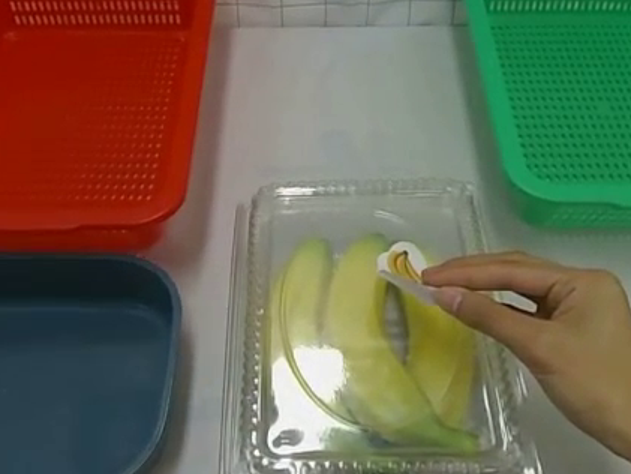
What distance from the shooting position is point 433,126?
2.075 feet

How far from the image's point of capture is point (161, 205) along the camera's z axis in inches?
18.67

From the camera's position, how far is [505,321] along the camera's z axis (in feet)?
1.258

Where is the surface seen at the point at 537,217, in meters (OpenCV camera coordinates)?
(0.173, -0.018, 0.570)

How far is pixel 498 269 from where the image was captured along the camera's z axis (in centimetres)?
39.3

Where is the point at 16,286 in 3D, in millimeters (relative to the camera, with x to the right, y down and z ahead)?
(-200, 35, 489)

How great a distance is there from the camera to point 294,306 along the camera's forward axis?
501 mm

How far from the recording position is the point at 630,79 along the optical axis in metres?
0.668

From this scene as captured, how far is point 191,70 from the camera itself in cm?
53.7

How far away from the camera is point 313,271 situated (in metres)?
0.515

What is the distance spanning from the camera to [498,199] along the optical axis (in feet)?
1.972
